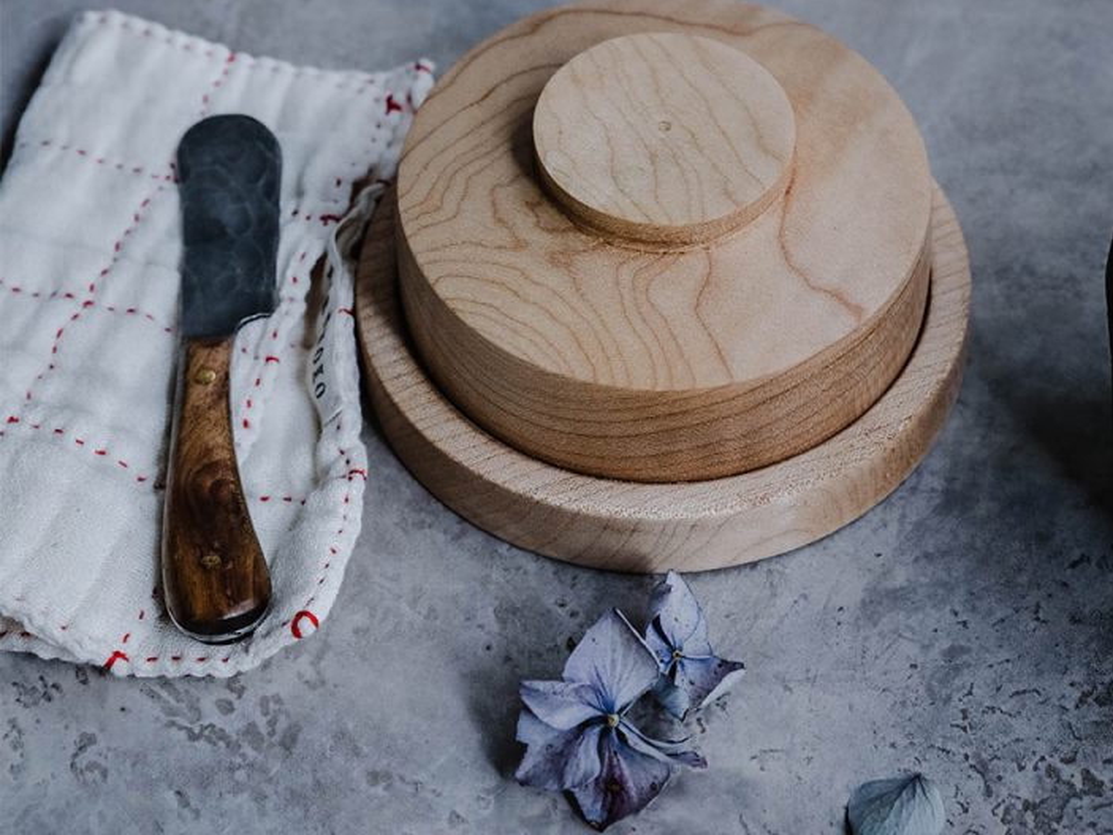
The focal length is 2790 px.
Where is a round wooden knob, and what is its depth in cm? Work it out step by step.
Location: (665, 138)
Endpoints: (532, 135), (795, 141)
Size in pixels = √((795 - 532)² + (141 - 135)²) = 263 px
Physical size ≈ 6.5 cm
Depth = focal length · physical size / size in pixels = 2790 · 6.5 / 263 = 69.0 cm
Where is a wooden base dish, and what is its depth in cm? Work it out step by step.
Location: (660, 509)
Endpoints: (395, 447), (936, 433)
Size in pixels = √((936 - 395)² + (447 - 433)²) = 541 px
Physical size ≈ 13.5 cm
Depth = focal length · physical size / size in pixels = 2790 · 13.5 / 541 = 69.6 cm
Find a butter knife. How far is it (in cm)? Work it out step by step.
Location: (205, 395)
Endpoints: (209, 642), (228, 114)
Size in pixels = √((228 - 209)² + (642 - 114)²) = 528 px
Physical size ≈ 13.5 cm
Depth = focal length · physical size / size in pixels = 2790 · 13.5 / 528 = 71.3 cm
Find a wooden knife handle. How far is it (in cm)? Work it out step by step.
Location: (208, 509)
Endpoints: (198, 341), (217, 642)
Size in pixels = √((217 - 198)² + (642 - 341)²) = 302 px
Physical size ≈ 7.3 cm
Depth = focal length · physical size / size in pixels = 2790 · 7.3 / 302 = 67.4 cm
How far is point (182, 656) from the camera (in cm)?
67.5
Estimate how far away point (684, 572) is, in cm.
70.2
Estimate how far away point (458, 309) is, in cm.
67.5
